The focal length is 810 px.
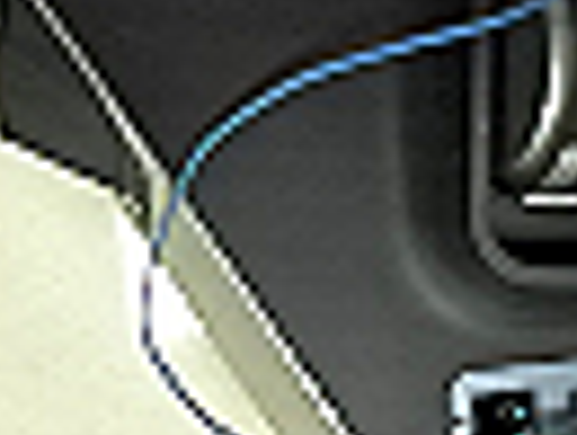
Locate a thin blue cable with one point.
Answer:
(324,75)

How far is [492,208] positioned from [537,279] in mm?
93

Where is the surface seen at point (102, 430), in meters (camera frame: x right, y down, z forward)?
(-0.160, 0.187, 0.724)

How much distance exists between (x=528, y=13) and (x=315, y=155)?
0.123 meters

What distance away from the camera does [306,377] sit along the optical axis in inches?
15.88

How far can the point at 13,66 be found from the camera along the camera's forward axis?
1.411 feet

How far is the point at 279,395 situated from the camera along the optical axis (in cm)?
47.6

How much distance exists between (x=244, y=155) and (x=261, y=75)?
4.0cm

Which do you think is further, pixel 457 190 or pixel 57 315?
pixel 57 315

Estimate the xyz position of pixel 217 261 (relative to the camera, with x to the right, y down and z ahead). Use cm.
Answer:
(-3.4, 2.2, 40.6)

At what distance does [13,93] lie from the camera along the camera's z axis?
452mm

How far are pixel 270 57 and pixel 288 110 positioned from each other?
27 millimetres

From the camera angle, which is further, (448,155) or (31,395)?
(31,395)

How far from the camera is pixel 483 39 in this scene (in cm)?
37.7

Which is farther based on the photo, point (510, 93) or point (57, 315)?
point (57, 315)

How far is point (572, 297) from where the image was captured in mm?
441

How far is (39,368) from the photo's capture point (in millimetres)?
713

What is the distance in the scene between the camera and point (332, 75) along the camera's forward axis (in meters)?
0.406
